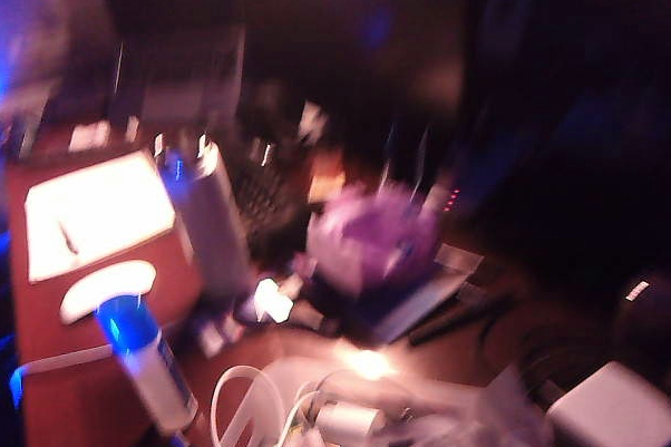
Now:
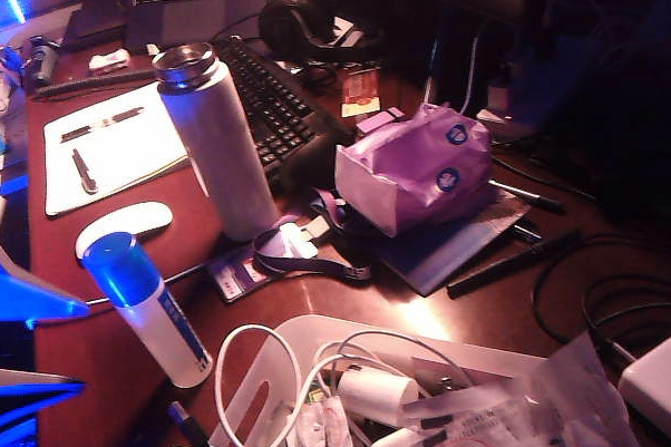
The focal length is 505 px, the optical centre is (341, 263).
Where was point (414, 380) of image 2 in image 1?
[381, 411]
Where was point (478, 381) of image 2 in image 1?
[435, 410]
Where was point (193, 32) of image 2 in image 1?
[173, 110]
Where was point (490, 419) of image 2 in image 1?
[445, 441]
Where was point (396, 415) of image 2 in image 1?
[366, 441]
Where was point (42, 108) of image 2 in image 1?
[23, 173]
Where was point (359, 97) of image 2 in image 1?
[327, 171]
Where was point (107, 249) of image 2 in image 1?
[114, 301]
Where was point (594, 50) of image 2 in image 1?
[525, 139]
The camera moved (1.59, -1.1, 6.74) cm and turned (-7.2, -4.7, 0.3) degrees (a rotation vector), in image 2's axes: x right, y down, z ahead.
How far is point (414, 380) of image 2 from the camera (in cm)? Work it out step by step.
Match in image 1: (381, 411)
Lens distortion: small
Without the rotation = (381, 411) rotated by (7.2, 4.7, -0.3) degrees = (422, 345)
Shift in y = 345 - 380 = -35 px
Pixels from centre = 345 - 263 = 82 px
Depth = (focal length × move down - pixels from centre × move ahead) / shift = (505 × (-1.1) - 82 × 6.74) / (-35) = (-555.5 - 552.68) / (-35) = -1108.18 / (-35) = 31.7 cm
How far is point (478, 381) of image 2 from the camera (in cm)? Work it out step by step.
Match in image 1: (435, 410)
Lens distortion: small
Without the rotation = (435, 410) rotated by (7.2, 4.7, -0.3) degrees = (476, 345)
Shift in y = 345 - 381 = -36 px
Pixels from centre = 345 - 263 = 82 px
Depth = (focal length × move down - pixels from centre × move ahead) / shift = (505 × (-1.1) - 82 × 6.74) / (-36) = (-555.5 - 552.68) / (-36) = -1108.18 / (-36) = 30.8 cm
